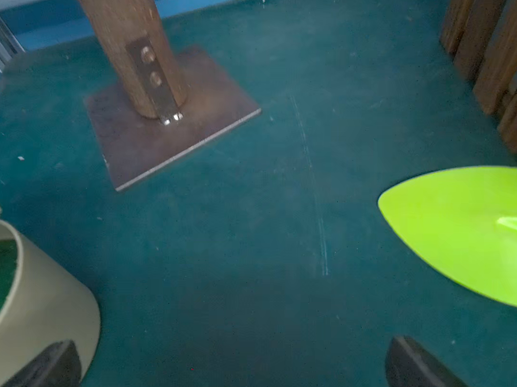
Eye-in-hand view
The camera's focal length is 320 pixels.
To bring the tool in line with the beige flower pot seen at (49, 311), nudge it left.
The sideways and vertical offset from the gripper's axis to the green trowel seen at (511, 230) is 152 mm to the right and 28 mm down.
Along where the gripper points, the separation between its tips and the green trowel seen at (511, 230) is 76 mm.
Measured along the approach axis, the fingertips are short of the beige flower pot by 44 mm.
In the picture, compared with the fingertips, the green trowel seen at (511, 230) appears higher.
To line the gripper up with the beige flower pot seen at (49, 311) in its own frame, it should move 91 mm to the left and 49 mm down.
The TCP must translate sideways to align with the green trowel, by 152 mm to the right.
